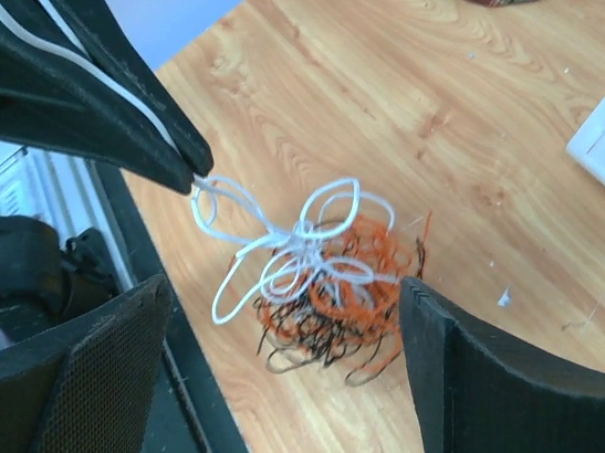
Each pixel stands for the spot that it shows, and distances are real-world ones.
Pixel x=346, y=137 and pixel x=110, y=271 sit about 10.9 inches from each other.
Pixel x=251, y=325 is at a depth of 16.2 inches.
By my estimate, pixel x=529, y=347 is 3.6 inches from the camera.
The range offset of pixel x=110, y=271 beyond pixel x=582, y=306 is 6.5 inches.
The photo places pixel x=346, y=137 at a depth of 17.9 inches.
